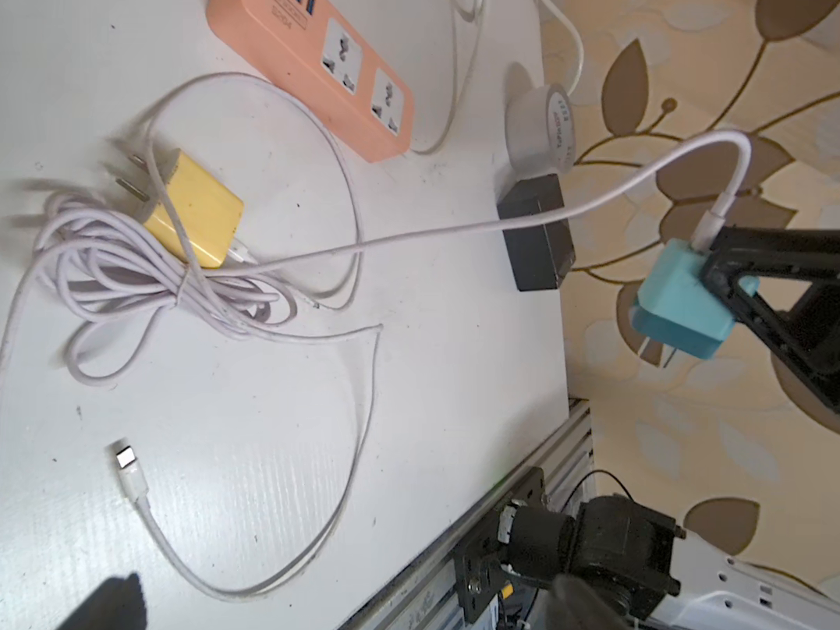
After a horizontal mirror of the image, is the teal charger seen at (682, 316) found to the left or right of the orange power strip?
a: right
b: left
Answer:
b
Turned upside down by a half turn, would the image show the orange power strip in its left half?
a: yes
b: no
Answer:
b
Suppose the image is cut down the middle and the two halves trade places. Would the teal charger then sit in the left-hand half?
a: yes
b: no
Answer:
a
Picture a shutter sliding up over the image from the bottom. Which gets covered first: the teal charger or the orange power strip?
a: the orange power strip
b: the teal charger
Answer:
b
